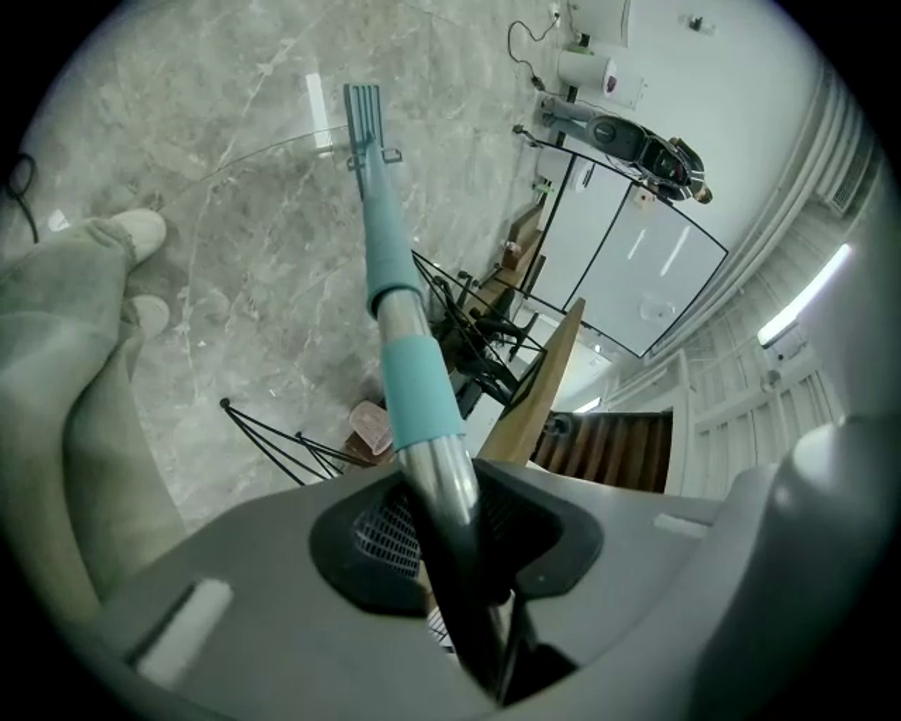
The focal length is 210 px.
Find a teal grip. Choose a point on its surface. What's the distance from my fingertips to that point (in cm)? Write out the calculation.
Where the fingertips would meet: at (464, 455), depth: about 11.0 cm
Teal grip: at (424, 411), depth: about 9.9 cm
Forward = object depth - fingertip depth = 9.9 - 11.0 = -1.1 cm
Right of the fingertips: about -2.0 cm
Down from the fingertips: about -2.7 cm
Straight-line distance = sqrt(forward^2 + right^2 + down^2) = sqrt((-1.1)^2 + (-2.0)^2 + (-2.7)^2) = 3.5 cm
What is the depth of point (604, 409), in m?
3.27
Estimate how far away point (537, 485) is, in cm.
7.5
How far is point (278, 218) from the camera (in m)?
0.37
